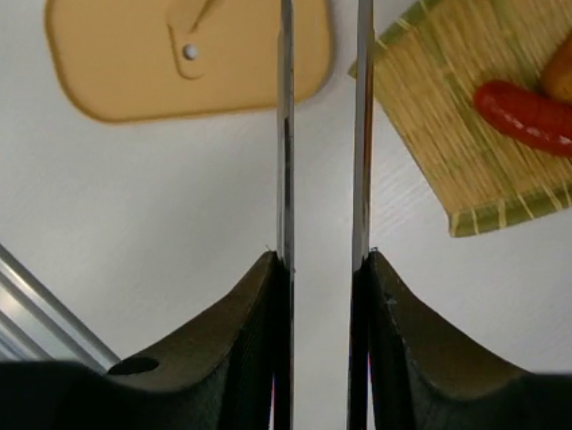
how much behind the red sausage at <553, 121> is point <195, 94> 73mm
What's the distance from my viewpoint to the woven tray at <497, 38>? 295mm
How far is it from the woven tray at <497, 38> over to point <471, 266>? 155mm
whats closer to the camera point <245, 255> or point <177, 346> Point <177, 346>
